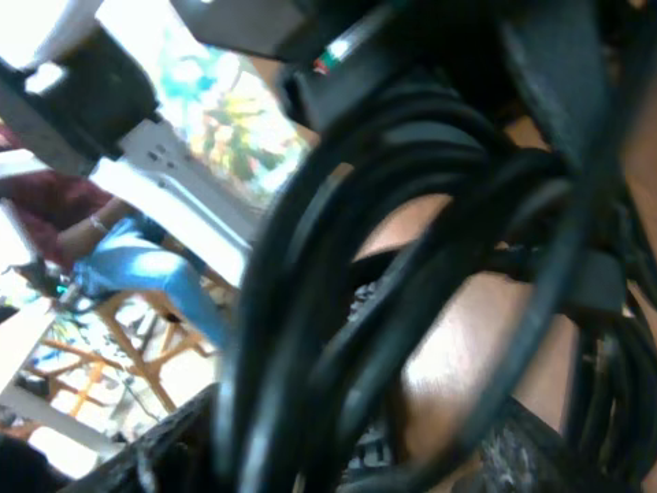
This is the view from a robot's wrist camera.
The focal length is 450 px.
1. What's the camera's distance to the spot at (516, 215)?
93 millimeters.
2. depth of the spot at (240, 338)
78 millimeters.
3. how about the spot at (628, 425), is it farther than 200 millimeters from the camera
No.
